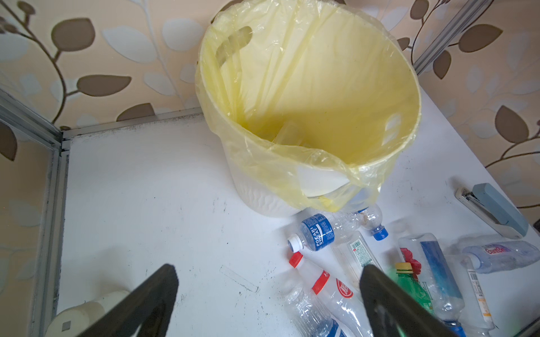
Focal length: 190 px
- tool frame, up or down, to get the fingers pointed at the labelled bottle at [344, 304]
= down
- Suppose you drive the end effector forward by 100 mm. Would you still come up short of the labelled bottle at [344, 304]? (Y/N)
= Y
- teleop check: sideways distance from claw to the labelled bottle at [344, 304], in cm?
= 13.4 to the right
